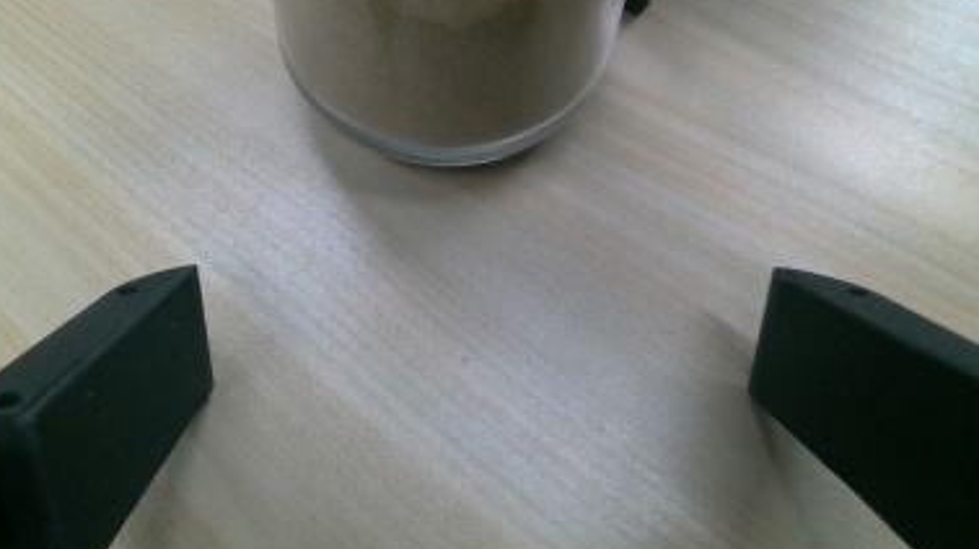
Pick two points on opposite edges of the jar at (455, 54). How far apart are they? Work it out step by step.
Actual size ≈ 8.3 cm
Edge pixels: (283, 54), (609, 54)
Apparent size = 609 - 283 = 326 px
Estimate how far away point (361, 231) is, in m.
0.150
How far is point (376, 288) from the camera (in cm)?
14.3
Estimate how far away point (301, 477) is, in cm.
12.1
